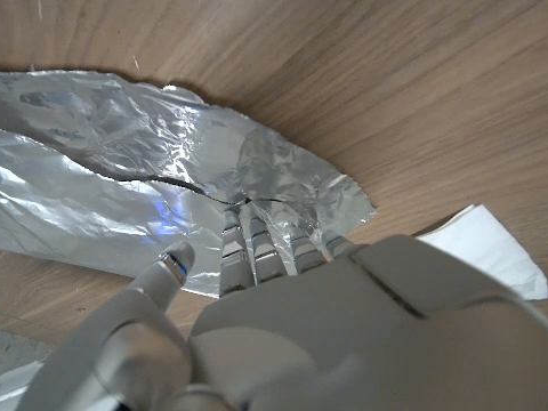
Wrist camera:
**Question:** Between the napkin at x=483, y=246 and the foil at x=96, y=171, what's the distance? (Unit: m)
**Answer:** 0.288 m.

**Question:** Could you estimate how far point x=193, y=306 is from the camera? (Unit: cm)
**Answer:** 35.5 cm.

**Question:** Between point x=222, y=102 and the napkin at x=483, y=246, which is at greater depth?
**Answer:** The napkin at x=483, y=246.

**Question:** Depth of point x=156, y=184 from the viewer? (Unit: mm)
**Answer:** 170 mm.

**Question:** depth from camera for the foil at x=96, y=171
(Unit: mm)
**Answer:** 167 mm.

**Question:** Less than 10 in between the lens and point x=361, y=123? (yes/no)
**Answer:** Yes.

